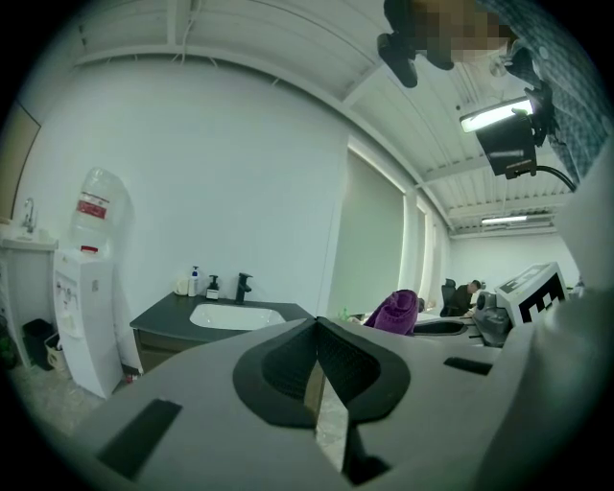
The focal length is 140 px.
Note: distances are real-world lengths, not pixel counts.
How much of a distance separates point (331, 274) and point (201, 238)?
104.3cm

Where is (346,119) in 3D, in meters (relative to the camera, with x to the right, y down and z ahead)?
(0.472, -1.648, 1.513)

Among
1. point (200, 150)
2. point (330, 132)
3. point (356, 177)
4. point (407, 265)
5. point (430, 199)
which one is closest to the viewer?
point (200, 150)

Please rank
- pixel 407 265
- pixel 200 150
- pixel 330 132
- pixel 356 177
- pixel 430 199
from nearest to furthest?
pixel 200 150 → pixel 330 132 → pixel 356 177 → pixel 407 265 → pixel 430 199

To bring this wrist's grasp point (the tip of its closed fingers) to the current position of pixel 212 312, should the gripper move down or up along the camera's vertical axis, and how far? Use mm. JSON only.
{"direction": "down", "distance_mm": 314}

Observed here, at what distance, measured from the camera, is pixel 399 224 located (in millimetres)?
2343

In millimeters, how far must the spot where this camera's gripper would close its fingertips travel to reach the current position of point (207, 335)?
571

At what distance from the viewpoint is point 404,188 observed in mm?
2455

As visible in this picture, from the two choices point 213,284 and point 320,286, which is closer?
point 213,284

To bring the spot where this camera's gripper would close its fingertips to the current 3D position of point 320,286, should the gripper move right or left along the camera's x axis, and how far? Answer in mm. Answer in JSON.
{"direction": "right", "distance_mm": 81}

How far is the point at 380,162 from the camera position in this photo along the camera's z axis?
194.6cm

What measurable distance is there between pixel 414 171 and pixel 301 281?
282.7cm

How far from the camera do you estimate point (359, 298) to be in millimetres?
1692

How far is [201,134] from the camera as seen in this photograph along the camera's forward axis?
75.6 cm

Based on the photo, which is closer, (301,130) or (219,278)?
(219,278)

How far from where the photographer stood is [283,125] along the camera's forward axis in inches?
42.25

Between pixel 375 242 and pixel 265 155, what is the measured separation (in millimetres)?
1669

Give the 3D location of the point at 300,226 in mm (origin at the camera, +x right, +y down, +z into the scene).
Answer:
(-77, -147, 1133)

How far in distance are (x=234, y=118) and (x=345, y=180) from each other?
131.7 centimetres

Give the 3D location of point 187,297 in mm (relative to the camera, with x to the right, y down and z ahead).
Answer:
(-720, 308, 672)

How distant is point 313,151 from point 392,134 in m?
1.569

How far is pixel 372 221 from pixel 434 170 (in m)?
2.048

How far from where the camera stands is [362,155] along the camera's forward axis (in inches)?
73.50

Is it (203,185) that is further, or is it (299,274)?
(299,274)

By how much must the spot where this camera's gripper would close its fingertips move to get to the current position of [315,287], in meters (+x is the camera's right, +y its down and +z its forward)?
(0.030, 0.298, 1.075)

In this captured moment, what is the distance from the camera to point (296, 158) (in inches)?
44.56

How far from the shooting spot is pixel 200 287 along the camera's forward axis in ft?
2.520
